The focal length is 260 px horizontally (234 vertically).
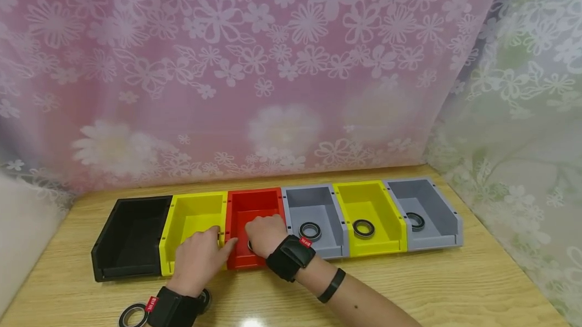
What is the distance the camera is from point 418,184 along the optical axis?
26.68 inches

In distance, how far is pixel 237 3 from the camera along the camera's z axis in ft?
1.377

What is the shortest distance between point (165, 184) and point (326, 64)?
1.783 feet

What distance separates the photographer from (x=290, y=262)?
1.357 ft

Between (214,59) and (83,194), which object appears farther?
(83,194)

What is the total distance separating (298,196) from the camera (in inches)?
24.59

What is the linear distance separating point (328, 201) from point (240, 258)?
0.253m

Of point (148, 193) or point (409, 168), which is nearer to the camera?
point (148, 193)

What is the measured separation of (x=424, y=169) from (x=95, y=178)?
0.906 meters

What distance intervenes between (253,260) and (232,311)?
10.3cm

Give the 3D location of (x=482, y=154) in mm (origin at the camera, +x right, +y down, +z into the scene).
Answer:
(447, -24, 622)

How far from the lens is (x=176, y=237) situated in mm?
560

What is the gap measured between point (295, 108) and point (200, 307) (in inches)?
17.28

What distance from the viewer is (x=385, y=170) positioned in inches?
31.81

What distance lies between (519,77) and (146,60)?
25.78 inches

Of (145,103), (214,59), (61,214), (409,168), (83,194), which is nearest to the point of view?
(214,59)

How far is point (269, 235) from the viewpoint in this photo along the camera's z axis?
45.3 cm

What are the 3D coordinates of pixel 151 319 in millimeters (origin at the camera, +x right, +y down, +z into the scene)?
(-197, 244, 368)

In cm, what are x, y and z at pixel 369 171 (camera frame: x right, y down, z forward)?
(23.9, 2.7, 81.1)

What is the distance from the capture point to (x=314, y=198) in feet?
2.094

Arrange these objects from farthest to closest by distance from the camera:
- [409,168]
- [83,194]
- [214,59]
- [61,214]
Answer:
[409,168]
[83,194]
[61,214]
[214,59]

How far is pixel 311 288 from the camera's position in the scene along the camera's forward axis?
1.332 ft
